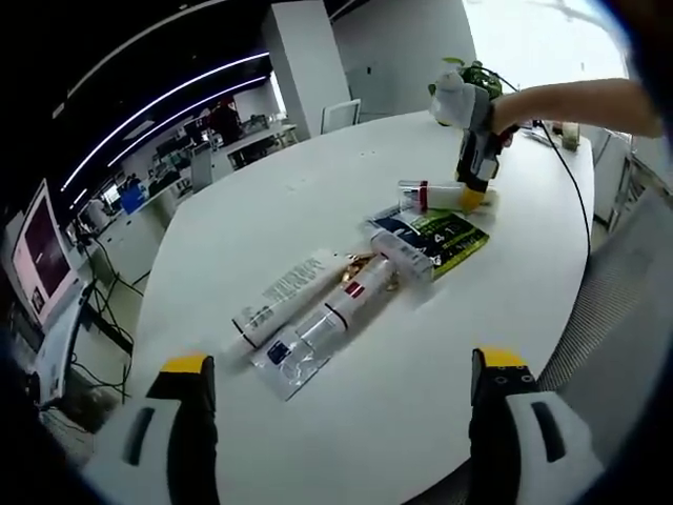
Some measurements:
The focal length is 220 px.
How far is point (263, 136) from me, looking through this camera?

around 224.0cm

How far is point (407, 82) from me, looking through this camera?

around 220.6cm

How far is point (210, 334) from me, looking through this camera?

around 24.1cm

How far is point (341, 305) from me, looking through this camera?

around 20.2cm

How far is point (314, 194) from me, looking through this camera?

around 47.0cm

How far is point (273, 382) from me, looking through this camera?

around 18.2cm

